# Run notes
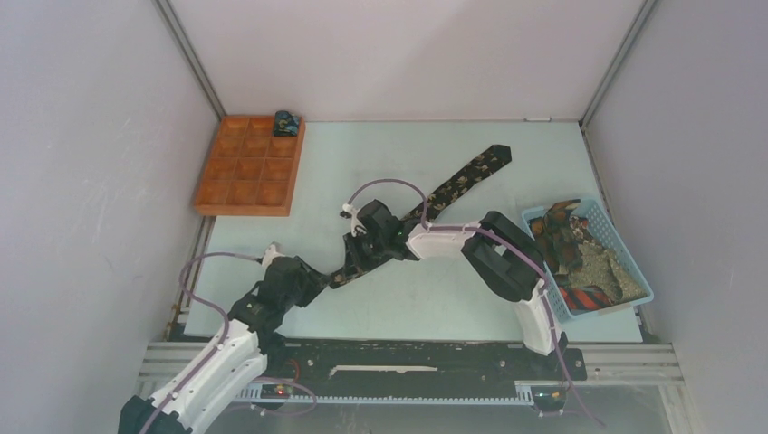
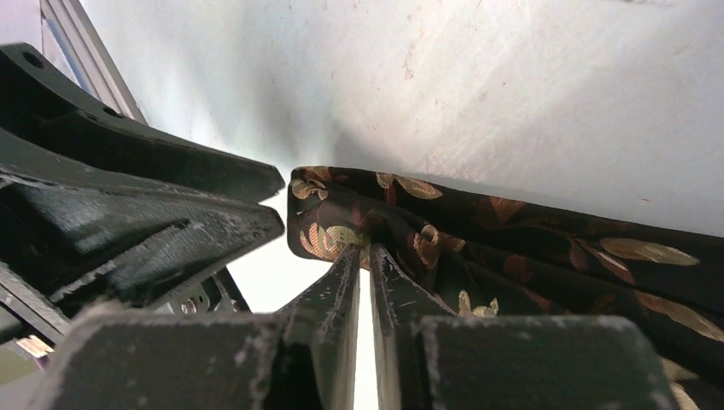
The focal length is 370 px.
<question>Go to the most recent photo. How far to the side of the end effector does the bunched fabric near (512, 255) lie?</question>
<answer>right 0.050 m</answer>
